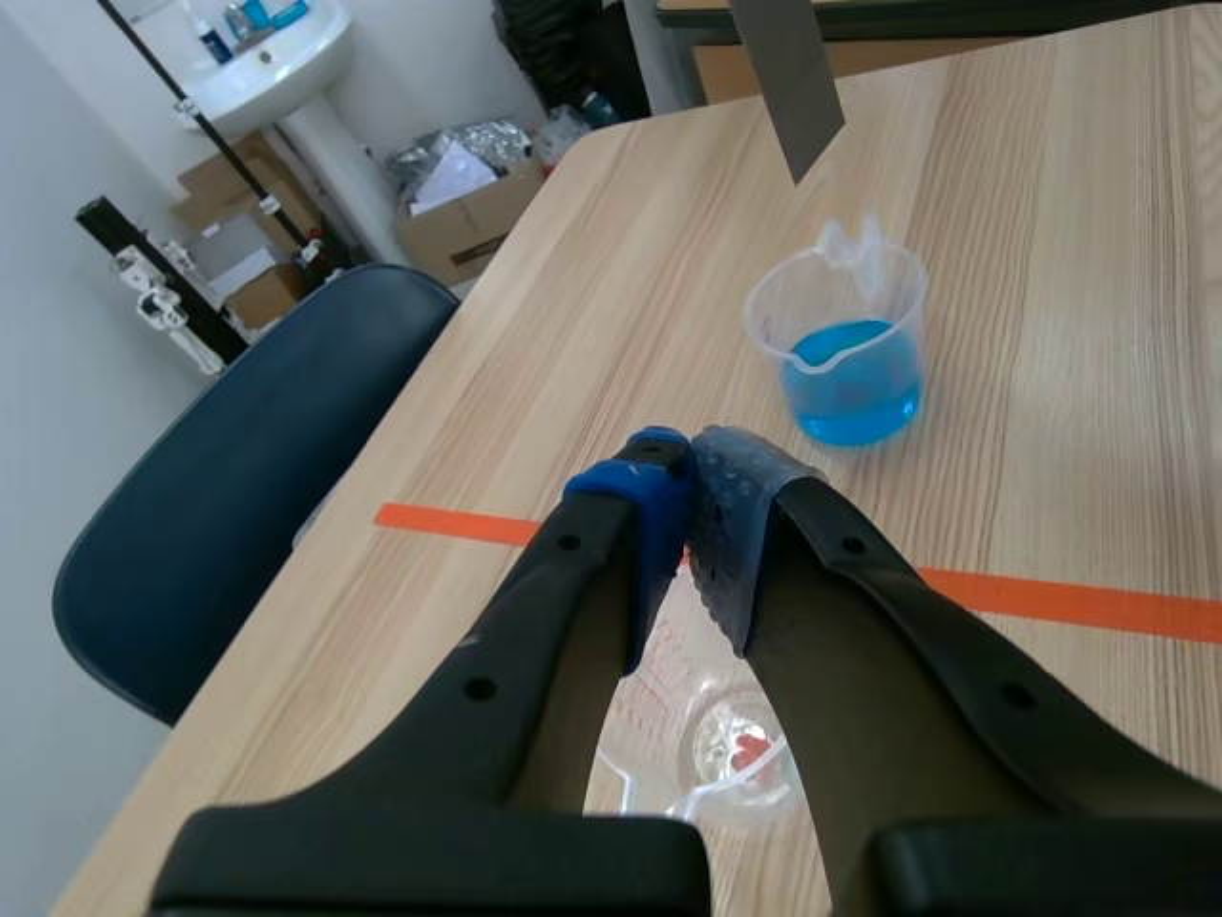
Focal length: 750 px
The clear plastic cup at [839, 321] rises 8.9 cm from the tabletop.
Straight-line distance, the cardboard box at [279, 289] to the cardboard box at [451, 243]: 51.8 cm.
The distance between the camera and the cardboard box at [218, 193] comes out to 227.6 cm.
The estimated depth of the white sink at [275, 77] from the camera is 196.4 cm.
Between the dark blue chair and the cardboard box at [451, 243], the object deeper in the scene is the cardboard box.
